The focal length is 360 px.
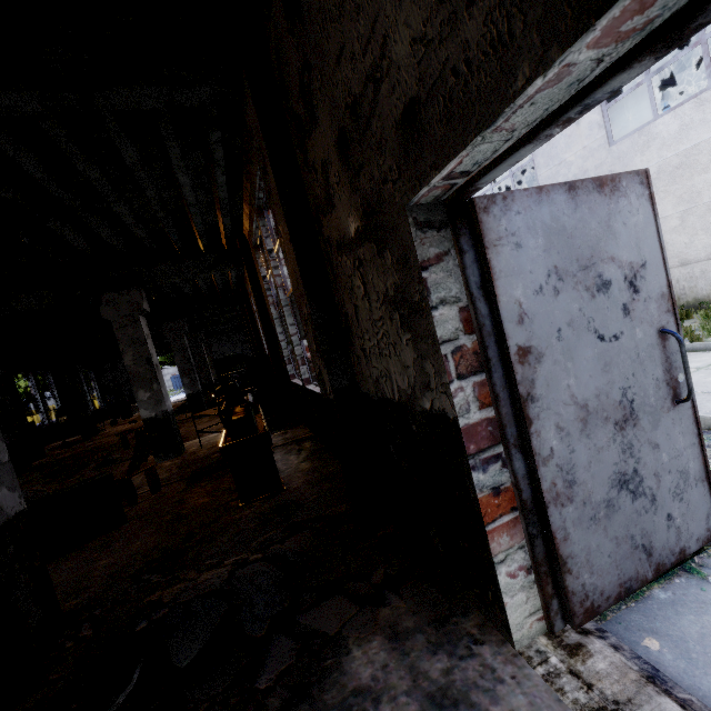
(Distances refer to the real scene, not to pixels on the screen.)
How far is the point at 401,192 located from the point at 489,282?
1.90 feet

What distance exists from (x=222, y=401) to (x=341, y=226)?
3.80 meters

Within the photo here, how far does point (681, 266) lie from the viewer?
29.7ft

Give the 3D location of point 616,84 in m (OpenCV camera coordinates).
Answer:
(0.70, -0.72, 0.95)

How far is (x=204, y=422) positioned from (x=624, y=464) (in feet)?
40.9

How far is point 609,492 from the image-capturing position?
1.85m

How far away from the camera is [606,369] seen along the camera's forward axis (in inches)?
72.9

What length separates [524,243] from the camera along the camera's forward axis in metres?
1.71

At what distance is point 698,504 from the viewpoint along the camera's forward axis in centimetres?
205

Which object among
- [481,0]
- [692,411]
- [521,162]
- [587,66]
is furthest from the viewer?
[521,162]

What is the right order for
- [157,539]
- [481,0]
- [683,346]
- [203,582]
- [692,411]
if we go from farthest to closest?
[157,539], [203,582], [692,411], [683,346], [481,0]

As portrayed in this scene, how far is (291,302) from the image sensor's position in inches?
241

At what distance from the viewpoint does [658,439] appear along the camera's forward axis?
196cm

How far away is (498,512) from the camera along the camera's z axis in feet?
5.66

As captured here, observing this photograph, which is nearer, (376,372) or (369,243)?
(369,243)

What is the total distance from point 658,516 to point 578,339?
111cm

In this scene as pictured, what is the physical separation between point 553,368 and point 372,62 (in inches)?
63.7

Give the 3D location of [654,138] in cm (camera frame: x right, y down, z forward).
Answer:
(745, -541, 885)

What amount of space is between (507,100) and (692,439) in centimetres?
220

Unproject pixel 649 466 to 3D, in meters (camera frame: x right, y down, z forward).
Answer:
(1.60, 0.60, 1.94)

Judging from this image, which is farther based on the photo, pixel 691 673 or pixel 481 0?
pixel 691 673

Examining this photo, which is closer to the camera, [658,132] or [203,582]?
[203,582]

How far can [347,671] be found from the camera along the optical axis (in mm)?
1873
